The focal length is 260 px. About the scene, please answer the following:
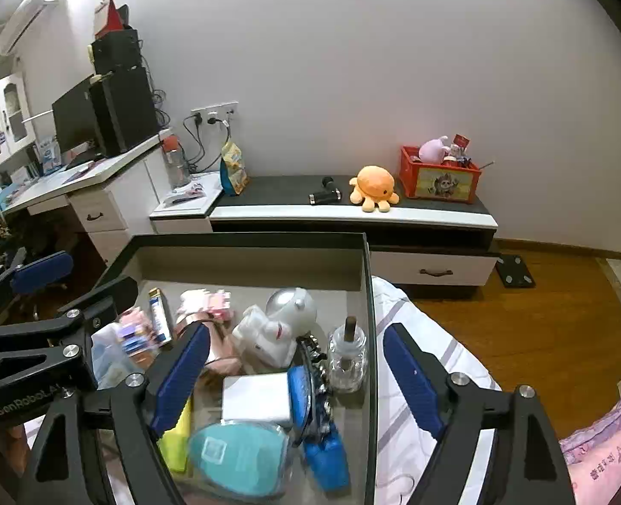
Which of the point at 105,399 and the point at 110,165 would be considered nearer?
the point at 105,399

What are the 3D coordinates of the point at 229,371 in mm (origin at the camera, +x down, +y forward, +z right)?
(89, 179, -61)

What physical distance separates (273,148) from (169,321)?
1.070 meters

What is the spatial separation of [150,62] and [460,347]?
148.8 cm

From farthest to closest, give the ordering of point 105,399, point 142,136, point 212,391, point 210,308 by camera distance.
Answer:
point 142,136 > point 210,308 > point 212,391 > point 105,399

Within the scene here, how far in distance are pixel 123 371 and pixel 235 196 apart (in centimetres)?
103.0

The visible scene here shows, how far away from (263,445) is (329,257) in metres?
0.181

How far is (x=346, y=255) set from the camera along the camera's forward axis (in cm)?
25.8

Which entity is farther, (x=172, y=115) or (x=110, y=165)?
(x=172, y=115)

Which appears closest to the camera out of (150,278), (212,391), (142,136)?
(212,391)

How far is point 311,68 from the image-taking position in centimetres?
89.2

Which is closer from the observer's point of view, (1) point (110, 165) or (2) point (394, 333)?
(2) point (394, 333)

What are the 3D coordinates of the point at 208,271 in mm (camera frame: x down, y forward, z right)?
(21, 284, -115)

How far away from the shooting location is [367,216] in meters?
0.909

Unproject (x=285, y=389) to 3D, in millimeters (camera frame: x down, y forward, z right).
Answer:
(96, 167, -17)

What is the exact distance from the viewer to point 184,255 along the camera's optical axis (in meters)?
0.278

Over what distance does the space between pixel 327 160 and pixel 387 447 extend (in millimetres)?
1158

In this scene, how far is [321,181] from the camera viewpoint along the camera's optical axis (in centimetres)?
113.3

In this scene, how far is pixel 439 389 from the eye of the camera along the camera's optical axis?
0.226ft

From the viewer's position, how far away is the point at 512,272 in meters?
1.152

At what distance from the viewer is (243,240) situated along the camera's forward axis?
0.265 metres

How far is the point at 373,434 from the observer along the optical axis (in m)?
0.117

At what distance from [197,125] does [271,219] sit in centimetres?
63.5
